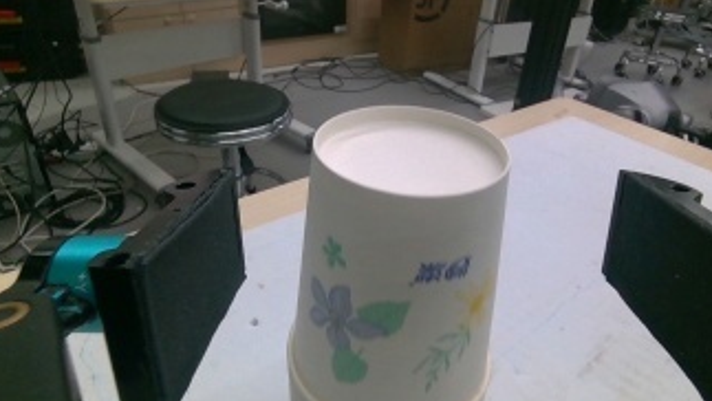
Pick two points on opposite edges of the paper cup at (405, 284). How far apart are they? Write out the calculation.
Actual size ~ 5.5 cm
Opposite edges: (301, 274), (494, 294)
Apparent size = sqrt((494 - 301)**2 + (294 - 274)**2) = 194 px
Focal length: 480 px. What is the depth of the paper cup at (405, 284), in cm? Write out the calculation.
Depth = focal length * actual size / apparent size = 480 * 5.5 / 194 = 13.6 cm
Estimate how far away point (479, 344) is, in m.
0.143
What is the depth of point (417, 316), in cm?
12.3
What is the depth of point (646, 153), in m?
0.567
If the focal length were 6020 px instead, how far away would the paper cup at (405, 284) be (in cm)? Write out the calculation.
Depth = focal length * actual size / apparent size = 6020 * 5.5 / 194 = 170.7 cm
